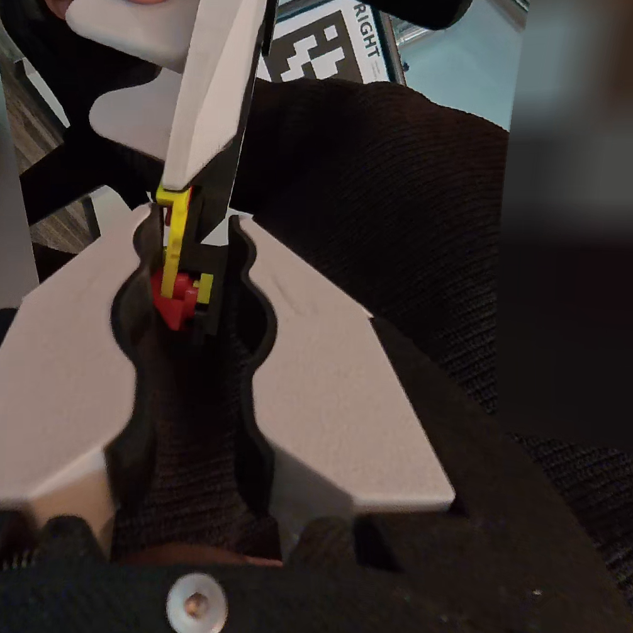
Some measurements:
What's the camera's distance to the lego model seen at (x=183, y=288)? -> The depth is 12.9 centimeters.
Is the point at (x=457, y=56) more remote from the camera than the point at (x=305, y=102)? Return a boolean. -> true
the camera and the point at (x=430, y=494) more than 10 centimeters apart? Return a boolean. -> false
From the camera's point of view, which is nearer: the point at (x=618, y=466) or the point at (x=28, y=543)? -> Closer: the point at (x=28, y=543)
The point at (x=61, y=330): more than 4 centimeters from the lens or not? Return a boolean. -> true
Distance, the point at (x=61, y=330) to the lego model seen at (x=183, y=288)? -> approx 4.9 centimeters
